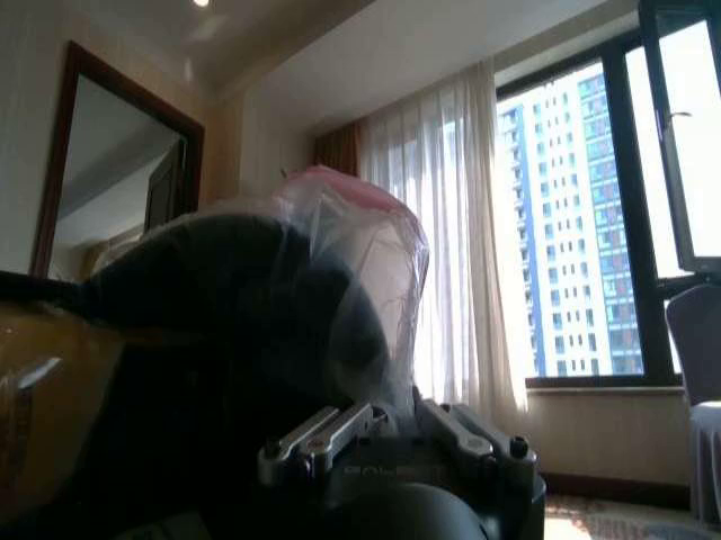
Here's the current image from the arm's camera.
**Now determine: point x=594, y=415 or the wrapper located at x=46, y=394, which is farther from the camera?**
point x=594, y=415

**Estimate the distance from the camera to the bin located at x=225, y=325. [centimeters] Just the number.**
21

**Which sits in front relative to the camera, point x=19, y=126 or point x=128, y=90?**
point x=19, y=126

